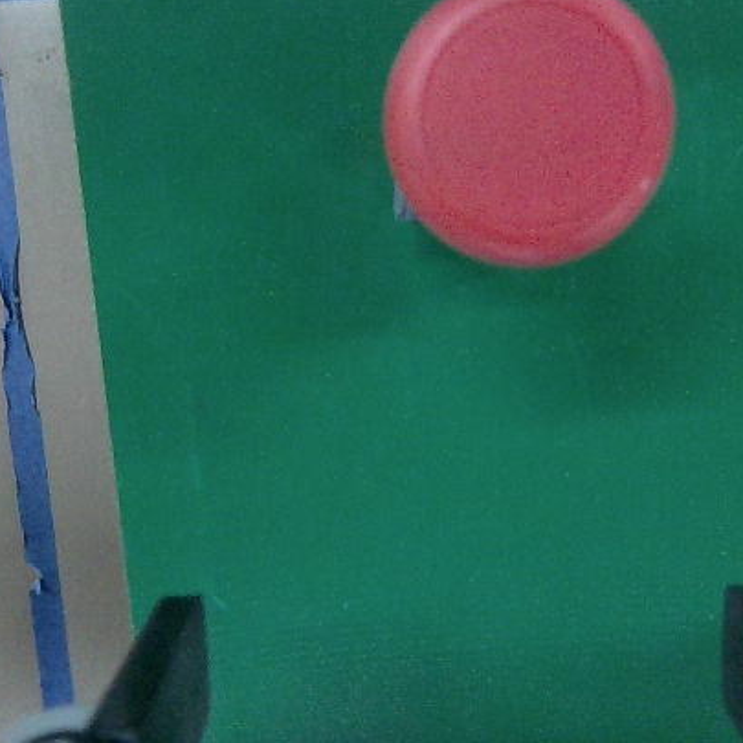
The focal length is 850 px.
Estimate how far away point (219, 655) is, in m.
0.193
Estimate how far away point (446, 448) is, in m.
0.189
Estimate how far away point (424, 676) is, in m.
0.196
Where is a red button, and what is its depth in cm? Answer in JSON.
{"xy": [529, 99], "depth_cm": 15.9}
